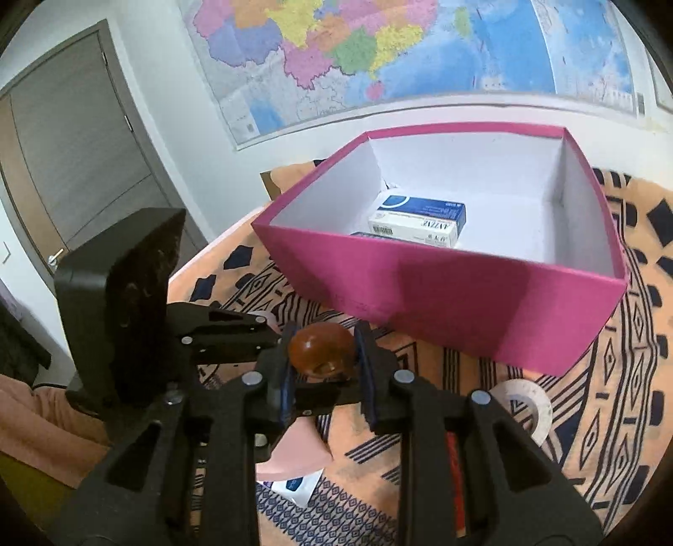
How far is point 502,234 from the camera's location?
0.787 ft

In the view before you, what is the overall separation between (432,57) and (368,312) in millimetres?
339

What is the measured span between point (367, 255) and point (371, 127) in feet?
1.075

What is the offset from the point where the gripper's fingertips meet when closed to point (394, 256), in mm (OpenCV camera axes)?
(38, -41, 18)

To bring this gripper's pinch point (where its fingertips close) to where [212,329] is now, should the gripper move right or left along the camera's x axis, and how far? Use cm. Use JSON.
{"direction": "left", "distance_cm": 7.7}

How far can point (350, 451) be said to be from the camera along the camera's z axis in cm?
14.7

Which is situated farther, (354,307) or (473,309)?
(354,307)

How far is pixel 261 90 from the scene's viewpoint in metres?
0.475

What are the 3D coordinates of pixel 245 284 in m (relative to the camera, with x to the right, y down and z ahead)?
(-0.116, 0.028, 0.357)

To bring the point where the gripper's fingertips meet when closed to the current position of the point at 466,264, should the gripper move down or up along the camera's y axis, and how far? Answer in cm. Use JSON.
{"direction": "up", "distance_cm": 3.6}

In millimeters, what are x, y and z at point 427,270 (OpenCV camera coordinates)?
(57, 3, 138)

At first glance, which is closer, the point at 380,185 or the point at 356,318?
the point at 356,318

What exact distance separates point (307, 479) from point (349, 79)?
0.506 metres

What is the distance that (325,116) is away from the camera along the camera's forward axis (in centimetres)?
43.4

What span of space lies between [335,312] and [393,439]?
141 mm

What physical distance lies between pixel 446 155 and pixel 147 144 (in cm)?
141.4

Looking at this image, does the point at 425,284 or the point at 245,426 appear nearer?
the point at 245,426

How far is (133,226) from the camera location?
0.291ft

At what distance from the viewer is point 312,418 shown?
0.571ft

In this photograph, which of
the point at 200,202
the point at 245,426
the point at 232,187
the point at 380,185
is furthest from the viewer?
the point at 200,202

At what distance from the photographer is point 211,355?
147 mm

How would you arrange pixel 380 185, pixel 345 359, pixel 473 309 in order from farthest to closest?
pixel 380 185 > pixel 473 309 > pixel 345 359

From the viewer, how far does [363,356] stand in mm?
91

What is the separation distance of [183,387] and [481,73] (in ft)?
1.398

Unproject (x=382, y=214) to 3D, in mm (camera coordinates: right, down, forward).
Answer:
(68, -61, 307)

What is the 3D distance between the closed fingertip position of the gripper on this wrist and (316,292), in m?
0.130

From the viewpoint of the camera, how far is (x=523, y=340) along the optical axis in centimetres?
12.2
